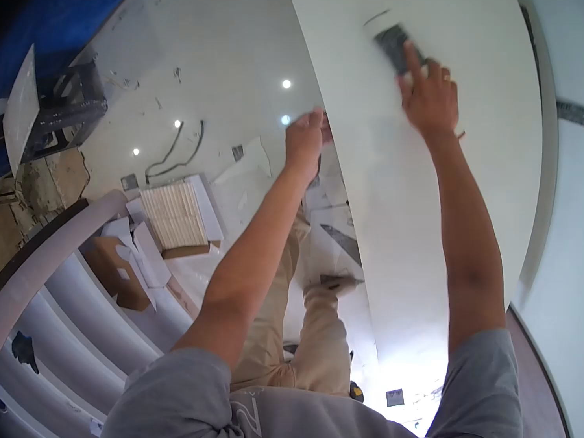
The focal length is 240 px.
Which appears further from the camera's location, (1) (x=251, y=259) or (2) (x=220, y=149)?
(2) (x=220, y=149)

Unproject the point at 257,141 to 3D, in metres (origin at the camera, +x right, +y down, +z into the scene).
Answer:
(-0.134, -0.291, 0.872)

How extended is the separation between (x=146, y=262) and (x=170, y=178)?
0.387 m

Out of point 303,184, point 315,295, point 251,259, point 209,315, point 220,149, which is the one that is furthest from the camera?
point 315,295

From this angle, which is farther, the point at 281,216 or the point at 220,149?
the point at 220,149

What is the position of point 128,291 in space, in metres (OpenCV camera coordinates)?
(-0.837, 0.344, 0.975)

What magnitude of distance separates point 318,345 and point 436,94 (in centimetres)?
62.0

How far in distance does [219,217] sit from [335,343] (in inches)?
26.58

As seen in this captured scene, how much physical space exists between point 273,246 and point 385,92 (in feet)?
0.970

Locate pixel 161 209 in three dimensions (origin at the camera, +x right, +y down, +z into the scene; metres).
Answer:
(-0.591, -0.053, 0.980)

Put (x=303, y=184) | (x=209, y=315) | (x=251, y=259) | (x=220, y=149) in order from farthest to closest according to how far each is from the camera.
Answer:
1. (x=220, y=149)
2. (x=303, y=184)
3. (x=251, y=259)
4. (x=209, y=315)

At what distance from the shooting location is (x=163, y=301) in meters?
1.125

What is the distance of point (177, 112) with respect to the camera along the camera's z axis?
82.6 cm

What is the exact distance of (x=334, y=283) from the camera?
3.555 feet

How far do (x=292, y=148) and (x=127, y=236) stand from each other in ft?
2.947

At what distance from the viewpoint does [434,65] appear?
27.0cm

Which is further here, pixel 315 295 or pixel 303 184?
pixel 315 295

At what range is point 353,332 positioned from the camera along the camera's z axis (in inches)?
49.75

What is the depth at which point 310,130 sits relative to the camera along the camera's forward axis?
351 millimetres

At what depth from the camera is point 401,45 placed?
0.271 metres

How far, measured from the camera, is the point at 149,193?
3.141ft

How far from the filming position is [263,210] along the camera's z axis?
0.336m

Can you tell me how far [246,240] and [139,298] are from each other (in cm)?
105.0
